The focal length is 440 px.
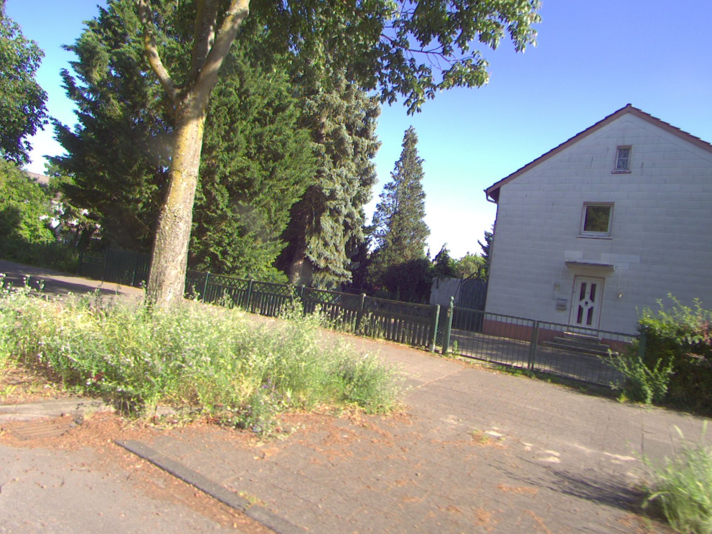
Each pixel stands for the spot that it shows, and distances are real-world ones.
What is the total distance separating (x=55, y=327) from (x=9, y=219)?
87.4ft

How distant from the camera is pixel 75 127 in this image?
1361 cm

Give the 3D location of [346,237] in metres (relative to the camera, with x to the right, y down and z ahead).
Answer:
(-0.47, -1.36, 21.03)

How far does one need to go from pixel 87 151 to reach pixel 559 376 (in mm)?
13422

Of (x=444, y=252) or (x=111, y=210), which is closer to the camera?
(x=111, y=210)

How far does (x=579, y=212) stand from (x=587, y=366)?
22.0ft

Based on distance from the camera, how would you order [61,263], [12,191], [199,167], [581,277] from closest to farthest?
[199,167]
[581,277]
[61,263]
[12,191]

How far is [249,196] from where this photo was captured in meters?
13.6

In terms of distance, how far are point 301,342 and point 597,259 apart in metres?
14.6

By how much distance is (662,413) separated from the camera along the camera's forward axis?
673cm

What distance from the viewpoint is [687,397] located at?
24.0 feet

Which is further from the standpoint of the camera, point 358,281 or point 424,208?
point 358,281

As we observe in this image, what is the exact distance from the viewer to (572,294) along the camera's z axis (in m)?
16.4

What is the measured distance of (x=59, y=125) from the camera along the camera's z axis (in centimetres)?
1339

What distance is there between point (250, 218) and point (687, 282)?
48.9ft

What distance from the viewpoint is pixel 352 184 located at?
2024 cm

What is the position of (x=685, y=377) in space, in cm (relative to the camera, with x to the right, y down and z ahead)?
(556, 179, 740)

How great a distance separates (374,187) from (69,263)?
13.9 metres

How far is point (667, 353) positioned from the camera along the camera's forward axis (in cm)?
746

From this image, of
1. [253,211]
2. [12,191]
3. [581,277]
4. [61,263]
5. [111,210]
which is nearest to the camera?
[253,211]

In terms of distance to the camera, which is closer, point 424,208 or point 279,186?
point 279,186

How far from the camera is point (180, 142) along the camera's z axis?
18.6 feet

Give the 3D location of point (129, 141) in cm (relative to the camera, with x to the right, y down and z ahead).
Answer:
(-660, -351, 1284)
